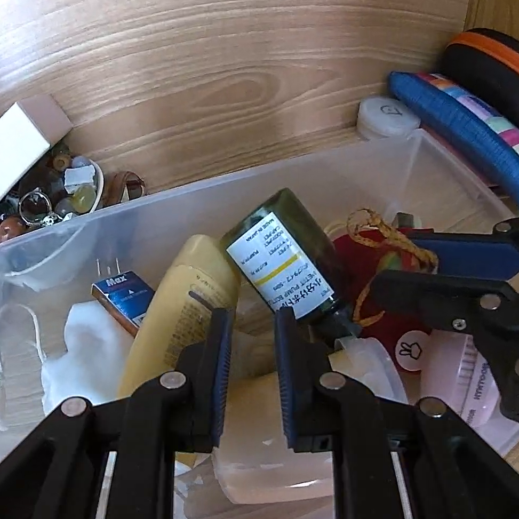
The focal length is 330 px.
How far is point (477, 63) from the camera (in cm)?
22.9
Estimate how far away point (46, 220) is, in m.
0.162
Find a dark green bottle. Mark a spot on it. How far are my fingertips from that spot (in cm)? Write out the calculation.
Where the fingertips would meet: pixel (254, 321), depth ≈ 13.1 cm
Dark green bottle: pixel (280, 248), depth ≈ 12.9 cm
Ahead = object depth - fingertip depth = 12.9 - 13.1 = -0.2 cm
Right of the fingertips ≈ 1.0 cm
Down from the fingertips ≈ -3.0 cm
Total distance = √(ahead² + right² + down²) = √((-0.2)² + 1.0² + (-3.0)²) = 3.2 cm
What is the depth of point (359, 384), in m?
0.074
